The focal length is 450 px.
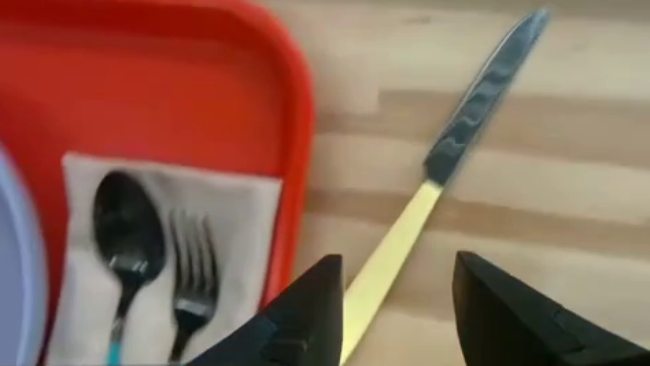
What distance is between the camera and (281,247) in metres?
0.216

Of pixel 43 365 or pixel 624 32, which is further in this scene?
pixel 43 365

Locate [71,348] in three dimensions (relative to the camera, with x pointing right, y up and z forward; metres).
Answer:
(-0.137, -0.090, 0.247)

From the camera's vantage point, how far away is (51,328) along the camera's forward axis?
0.858 ft

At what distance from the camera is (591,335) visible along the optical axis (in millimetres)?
61

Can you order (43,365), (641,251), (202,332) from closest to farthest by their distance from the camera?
(641,251) < (202,332) < (43,365)

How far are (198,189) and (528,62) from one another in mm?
179

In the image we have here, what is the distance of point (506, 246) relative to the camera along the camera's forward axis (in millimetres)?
213

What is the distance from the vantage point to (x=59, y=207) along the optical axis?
0.273 m

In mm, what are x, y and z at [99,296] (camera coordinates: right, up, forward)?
(-120, -61, 243)

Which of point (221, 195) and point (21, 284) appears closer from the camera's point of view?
point (221, 195)

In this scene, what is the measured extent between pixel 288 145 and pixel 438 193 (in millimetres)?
80

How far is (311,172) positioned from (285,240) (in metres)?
0.043

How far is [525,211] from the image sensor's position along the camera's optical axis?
213 mm

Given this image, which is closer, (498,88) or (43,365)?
(498,88)

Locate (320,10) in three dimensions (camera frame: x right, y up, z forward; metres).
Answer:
(-0.002, 0.095, 0.248)

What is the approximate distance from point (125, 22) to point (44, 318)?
0.559ft

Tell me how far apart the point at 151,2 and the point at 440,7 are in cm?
15.6

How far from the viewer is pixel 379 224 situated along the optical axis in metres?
0.229

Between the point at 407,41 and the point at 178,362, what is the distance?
8.11 inches

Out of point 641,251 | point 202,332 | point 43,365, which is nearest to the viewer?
point 641,251

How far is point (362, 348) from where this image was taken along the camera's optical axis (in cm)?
22.5

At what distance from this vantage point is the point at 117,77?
0.892ft
